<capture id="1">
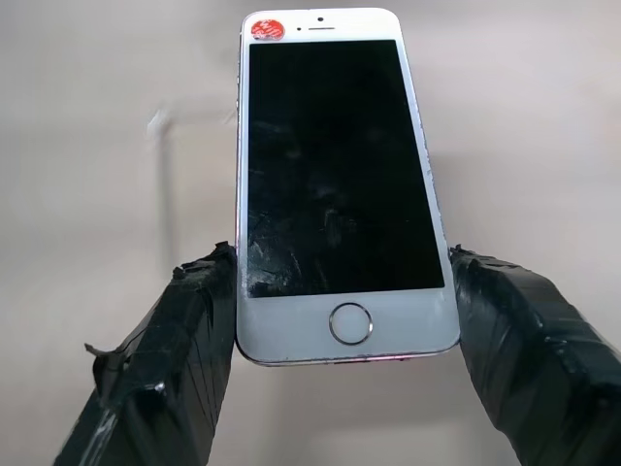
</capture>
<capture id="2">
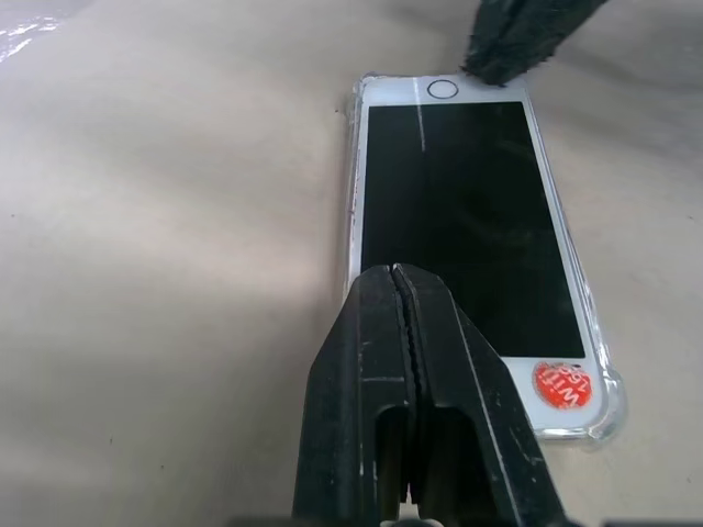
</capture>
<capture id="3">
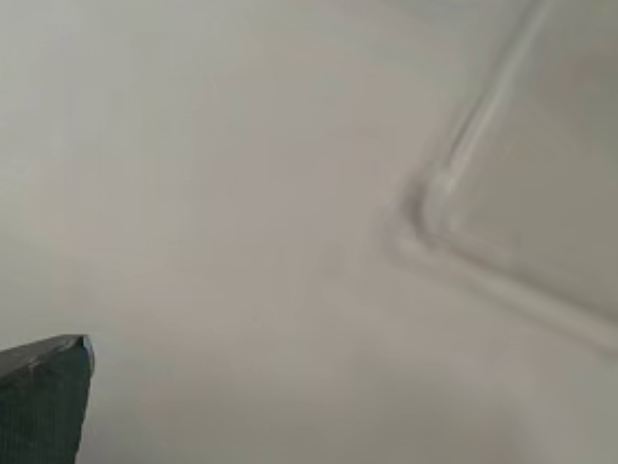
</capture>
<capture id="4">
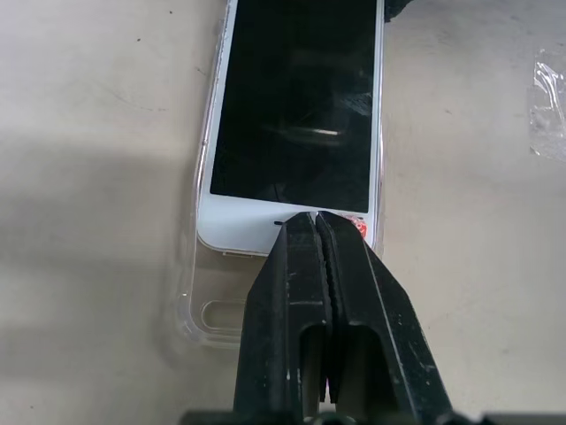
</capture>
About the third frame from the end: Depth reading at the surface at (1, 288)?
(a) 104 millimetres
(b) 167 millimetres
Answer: a
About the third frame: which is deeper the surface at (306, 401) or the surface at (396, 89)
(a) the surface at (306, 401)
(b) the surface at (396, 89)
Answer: b
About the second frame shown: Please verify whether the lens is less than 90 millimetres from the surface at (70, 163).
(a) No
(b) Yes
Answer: a
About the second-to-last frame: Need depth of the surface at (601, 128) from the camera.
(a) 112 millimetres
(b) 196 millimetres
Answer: b
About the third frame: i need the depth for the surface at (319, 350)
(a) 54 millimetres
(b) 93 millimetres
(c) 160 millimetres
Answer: c
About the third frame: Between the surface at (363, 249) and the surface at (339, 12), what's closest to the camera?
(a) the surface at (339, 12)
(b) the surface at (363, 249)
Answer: b
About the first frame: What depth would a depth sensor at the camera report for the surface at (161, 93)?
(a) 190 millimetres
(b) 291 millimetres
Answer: a
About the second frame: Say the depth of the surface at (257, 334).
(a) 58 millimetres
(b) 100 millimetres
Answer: b
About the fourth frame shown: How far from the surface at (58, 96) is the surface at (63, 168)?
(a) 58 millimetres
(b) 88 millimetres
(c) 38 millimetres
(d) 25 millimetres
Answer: d
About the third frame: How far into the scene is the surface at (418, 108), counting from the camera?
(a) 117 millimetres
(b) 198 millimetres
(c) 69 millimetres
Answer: b
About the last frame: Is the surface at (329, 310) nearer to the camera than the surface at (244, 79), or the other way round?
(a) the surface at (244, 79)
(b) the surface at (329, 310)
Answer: b
